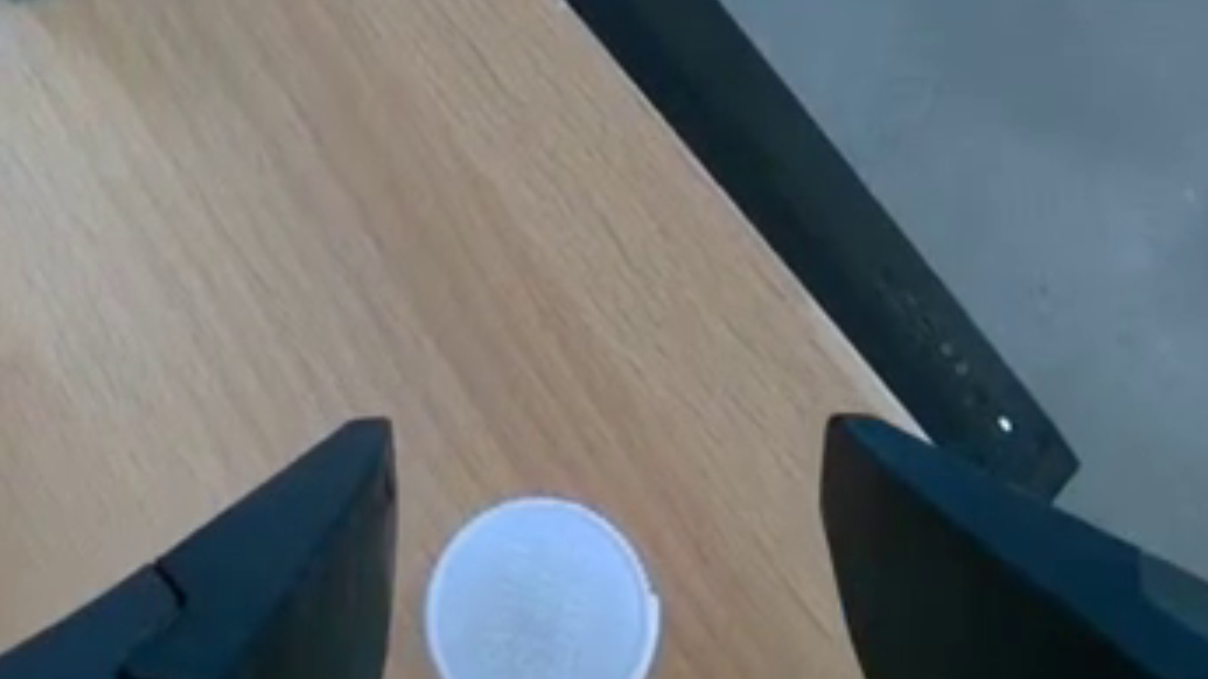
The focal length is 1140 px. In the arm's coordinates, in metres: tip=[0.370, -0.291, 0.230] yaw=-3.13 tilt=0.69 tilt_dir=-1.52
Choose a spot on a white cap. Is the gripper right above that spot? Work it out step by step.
White cap: pixel (540, 593)
Going straight down, the gripper lands at: (600, 543)
Offset right in the picture: about -0.009 m
Offset up in the picture: about -0.011 m
Picture right, in the arm's axes = (cos(yaw), sin(yaw)) = (cos(-3.13), sin(-3.13)) = (-1.000, -0.012)
Picture up, in the arm's axes = (-sin(yaw), cos(yaw)) = (0.012, -1.000)
Move = offset right * picture right + offset up * picture up = -0.009 * (-1.000, -0.012) + (-0.011) * (0.012, -1.000) = (0.009, 0.011) m
Goal = tip + move = (0.370, -0.291) + (0.009, 0.011) = (0.379, -0.280) m
Length of the move = sqrt(0.009^2 + 0.011^2) = 0.014 m
Lined up (within 0.02 m)? 0.014 < 0.02, so yes
